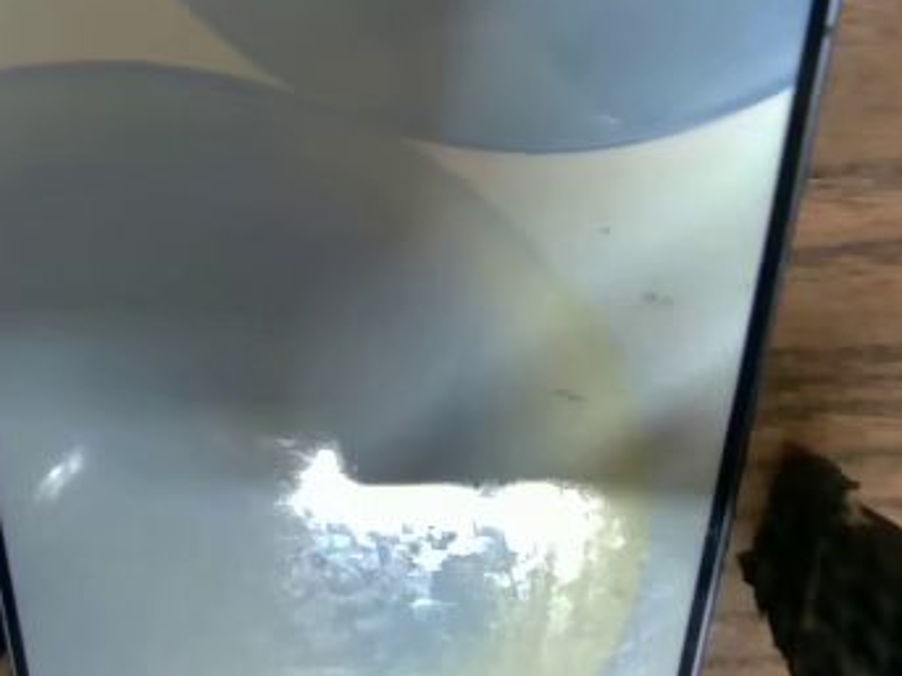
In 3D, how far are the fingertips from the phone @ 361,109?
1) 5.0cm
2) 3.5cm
1) 5.0cm
